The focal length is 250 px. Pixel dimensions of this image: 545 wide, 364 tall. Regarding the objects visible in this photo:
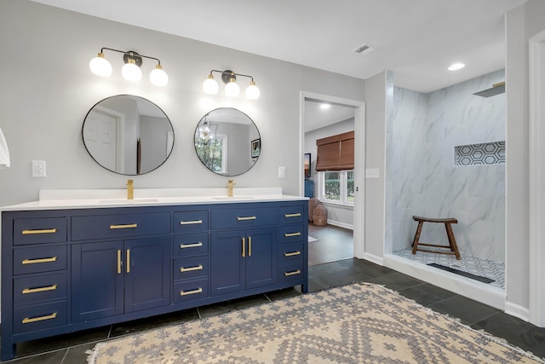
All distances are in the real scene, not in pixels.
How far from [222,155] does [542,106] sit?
2645 mm

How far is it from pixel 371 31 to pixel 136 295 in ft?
9.79

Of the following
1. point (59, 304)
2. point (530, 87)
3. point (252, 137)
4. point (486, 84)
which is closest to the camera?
point (59, 304)

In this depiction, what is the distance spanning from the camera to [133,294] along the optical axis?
180 centimetres

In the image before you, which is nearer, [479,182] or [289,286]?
[289,286]

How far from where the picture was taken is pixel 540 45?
188 centimetres

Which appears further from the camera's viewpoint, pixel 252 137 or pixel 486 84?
pixel 486 84

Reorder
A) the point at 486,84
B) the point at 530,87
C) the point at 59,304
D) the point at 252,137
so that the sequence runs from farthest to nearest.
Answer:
the point at 486,84, the point at 252,137, the point at 530,87, the point at 59,304

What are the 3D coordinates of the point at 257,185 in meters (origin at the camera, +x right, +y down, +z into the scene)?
(-0.17, 0.04, 2.82)

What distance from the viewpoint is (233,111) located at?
2.69m

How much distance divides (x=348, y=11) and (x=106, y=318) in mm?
2968

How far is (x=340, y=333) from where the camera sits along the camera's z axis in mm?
1745

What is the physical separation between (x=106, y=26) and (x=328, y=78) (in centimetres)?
240

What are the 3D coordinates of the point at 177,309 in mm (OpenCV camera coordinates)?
(-727, 978, 1926)

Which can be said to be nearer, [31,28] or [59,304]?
[59,304]

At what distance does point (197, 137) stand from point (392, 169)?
97.4 inches

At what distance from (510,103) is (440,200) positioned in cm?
218

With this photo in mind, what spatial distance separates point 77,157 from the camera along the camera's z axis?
6.88ft

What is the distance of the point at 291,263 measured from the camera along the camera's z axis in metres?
2.38

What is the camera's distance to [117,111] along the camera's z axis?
223 cm

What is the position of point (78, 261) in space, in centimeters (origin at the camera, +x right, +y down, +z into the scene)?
(-128, 52, 167)

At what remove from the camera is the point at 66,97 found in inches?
81.0

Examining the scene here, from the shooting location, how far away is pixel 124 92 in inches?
88.7
